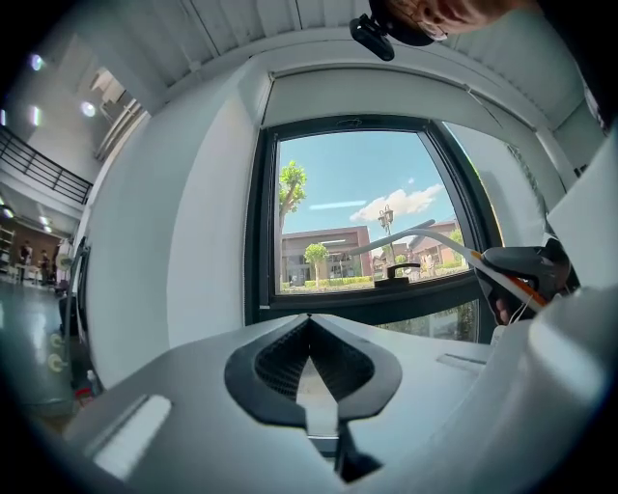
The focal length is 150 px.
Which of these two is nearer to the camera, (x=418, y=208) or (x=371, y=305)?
(x=371, y=305)

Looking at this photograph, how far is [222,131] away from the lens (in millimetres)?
307

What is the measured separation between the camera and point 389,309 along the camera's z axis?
1.175ft

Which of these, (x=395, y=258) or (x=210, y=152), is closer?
(x=210, y=152)

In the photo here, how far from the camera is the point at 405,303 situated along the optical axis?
13.96 inches

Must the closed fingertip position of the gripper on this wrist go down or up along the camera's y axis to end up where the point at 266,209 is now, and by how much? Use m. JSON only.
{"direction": "up", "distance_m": 0.168}

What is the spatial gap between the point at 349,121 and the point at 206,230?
0.70m

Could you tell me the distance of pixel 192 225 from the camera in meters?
0.23

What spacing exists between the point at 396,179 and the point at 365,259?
349mm

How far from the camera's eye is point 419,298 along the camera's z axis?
13.76 inches

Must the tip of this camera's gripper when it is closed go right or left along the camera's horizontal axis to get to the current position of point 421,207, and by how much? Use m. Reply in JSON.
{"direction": "right", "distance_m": 0.415}

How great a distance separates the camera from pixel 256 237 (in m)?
0.44

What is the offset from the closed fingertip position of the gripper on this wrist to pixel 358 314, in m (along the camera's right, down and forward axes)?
(0.129, 0.141, 0.259)

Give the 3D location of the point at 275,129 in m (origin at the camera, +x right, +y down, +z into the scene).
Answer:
(-0.152, -0.523, 0.561)

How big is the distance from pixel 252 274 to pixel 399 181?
624 millimetres

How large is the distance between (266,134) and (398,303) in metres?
0.83

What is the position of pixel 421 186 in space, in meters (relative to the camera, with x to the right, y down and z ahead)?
(0.454, -0.231, 0.483)

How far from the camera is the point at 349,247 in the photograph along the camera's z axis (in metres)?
0.46

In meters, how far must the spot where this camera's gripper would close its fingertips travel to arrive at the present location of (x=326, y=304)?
0.30

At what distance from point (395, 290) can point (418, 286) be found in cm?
7.8

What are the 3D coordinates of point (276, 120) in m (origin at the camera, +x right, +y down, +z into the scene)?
(-0.140, -0.538, 0.516)

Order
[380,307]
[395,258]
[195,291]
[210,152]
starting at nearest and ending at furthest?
[195,291]
[210,152]
[380,307]
[395,258]

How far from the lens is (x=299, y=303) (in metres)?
0.40

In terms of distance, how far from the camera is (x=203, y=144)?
24.5 cm

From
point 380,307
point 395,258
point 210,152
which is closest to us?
point 210,152

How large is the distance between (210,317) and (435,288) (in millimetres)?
584

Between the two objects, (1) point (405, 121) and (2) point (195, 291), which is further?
(1) point (405, 121)
